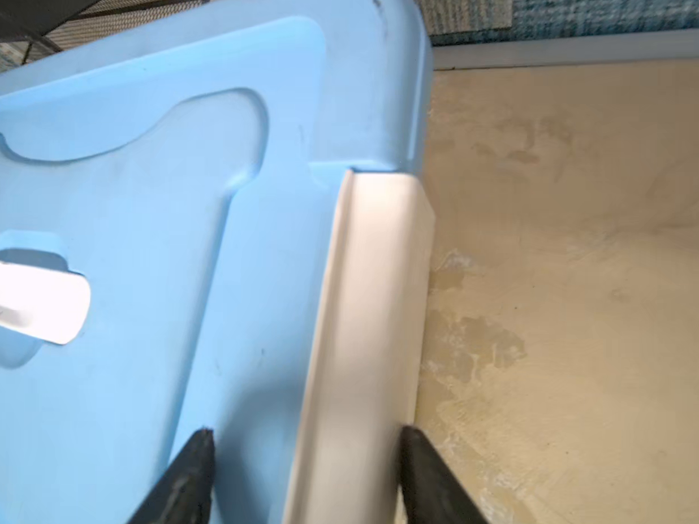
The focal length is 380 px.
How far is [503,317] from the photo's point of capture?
247 millimetres

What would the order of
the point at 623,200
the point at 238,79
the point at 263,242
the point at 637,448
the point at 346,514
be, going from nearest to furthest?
the point at 346,514 → the point at 263,242 → the point at 238,79 → the point at 637,448 → the point at 623,200

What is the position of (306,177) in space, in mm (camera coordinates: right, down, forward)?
(-13, -22, 105)

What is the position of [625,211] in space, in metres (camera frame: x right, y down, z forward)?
(0.157, -0.028, 0.239)

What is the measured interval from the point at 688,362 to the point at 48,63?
36.2 centimetres

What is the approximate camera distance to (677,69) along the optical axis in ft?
0.822

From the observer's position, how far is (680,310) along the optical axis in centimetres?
21.9

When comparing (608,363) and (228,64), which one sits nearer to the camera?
(228,64)

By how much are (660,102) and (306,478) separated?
0.289 meters

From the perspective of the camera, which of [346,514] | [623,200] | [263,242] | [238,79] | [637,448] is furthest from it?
[623,200]

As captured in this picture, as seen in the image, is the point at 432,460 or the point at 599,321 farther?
the point at 599,321

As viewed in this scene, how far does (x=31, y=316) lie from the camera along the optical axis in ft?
0.453

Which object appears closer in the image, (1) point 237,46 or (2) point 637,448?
(1) point 237,46

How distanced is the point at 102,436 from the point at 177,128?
99 mm

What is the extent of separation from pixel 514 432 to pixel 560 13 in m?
0.271

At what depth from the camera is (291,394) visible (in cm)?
8.8

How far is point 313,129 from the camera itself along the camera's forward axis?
106 mm

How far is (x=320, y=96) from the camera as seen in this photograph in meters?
0.104

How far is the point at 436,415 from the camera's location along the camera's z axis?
24.7cm

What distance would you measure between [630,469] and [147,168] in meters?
0.259

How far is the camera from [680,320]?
218 mm

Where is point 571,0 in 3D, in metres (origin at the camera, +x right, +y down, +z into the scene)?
(0.153, -0.172, 0.278)

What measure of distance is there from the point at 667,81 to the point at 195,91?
27.8 cm
